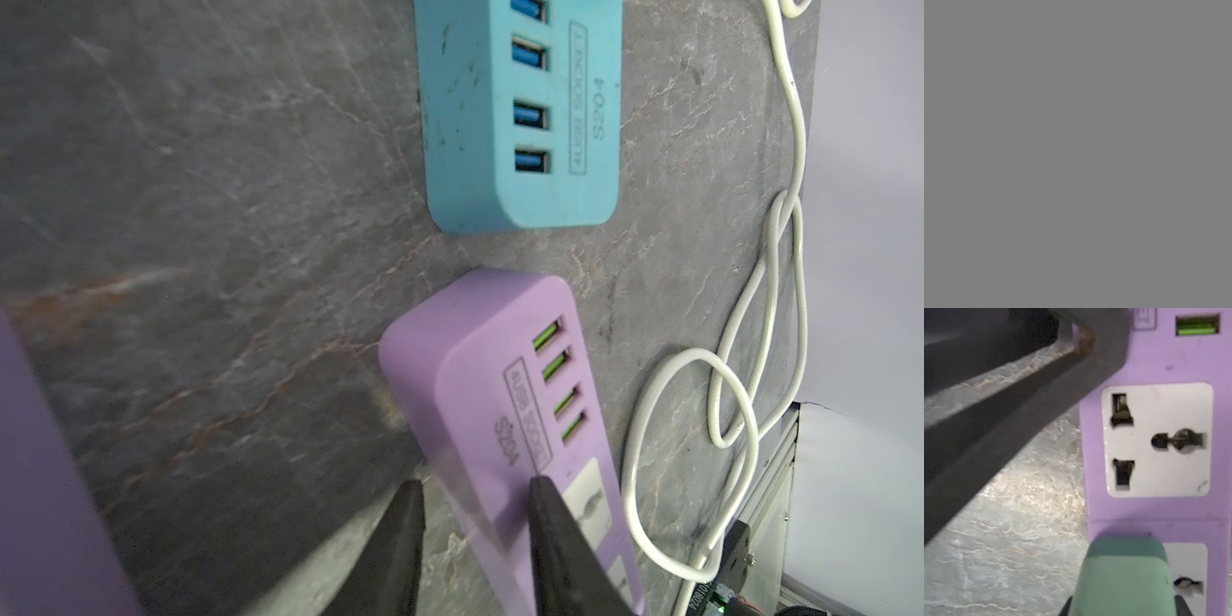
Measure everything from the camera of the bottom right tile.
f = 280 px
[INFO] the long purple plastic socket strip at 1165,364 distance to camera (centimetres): 7.8
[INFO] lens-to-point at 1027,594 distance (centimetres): 14.9
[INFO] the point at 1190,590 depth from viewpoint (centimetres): 9.5
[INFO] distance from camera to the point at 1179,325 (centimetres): 7.8
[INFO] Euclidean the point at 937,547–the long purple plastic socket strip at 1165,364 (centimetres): 13.7
